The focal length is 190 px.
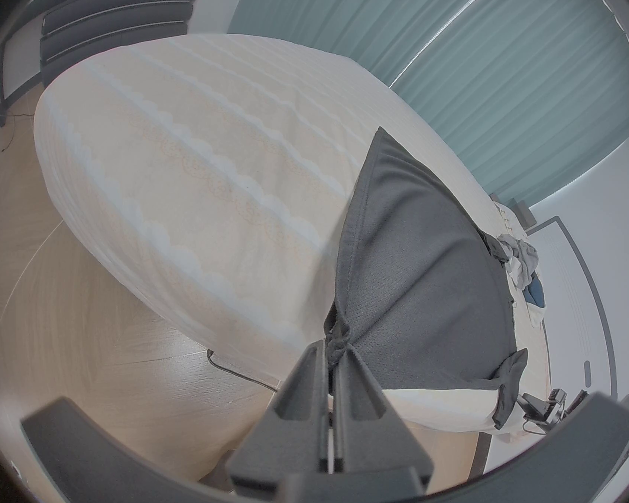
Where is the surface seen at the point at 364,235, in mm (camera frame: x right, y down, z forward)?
(50, -16, 189)

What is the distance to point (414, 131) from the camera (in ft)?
1.916

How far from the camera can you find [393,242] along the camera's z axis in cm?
20.8

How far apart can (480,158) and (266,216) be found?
6.302ft

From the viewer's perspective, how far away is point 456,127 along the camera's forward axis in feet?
3.648

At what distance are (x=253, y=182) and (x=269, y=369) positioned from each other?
0.171m

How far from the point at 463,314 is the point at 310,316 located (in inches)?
9.07

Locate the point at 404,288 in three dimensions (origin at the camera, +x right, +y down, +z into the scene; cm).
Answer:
(9.2, 3.9, 18.6)

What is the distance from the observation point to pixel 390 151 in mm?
318

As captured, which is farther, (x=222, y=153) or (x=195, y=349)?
(x=195, y=349)

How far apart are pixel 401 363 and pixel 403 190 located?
240mm

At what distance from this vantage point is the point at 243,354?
164 millimetres

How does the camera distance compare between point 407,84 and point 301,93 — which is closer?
point 301,93

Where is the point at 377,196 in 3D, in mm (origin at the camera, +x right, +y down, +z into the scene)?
(79, -69, 229)

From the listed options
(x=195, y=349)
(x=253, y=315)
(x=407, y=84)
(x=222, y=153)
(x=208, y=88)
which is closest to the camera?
(x=253, y=315)

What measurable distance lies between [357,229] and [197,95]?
23.4 centimetres

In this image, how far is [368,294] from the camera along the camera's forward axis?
0.163 meters

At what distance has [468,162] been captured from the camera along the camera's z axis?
4.119ft

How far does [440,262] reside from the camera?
0.240 m

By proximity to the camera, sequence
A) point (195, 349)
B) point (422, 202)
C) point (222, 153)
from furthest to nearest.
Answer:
1. point (195, 349)
2. point (422, 202)
3. point (222, 153)

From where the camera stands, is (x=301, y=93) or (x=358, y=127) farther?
(x=358, y=127)

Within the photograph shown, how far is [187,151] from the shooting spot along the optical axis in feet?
0.434

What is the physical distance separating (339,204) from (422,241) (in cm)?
13.2
